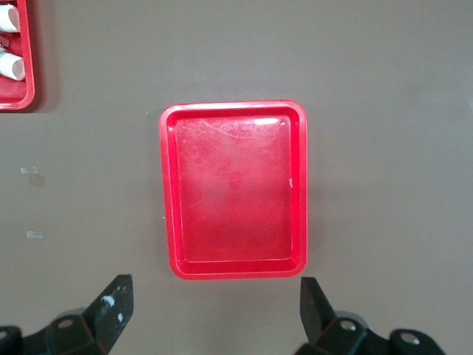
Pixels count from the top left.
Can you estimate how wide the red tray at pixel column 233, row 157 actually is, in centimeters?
26.8 cm
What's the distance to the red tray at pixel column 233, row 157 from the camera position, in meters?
0.551 m
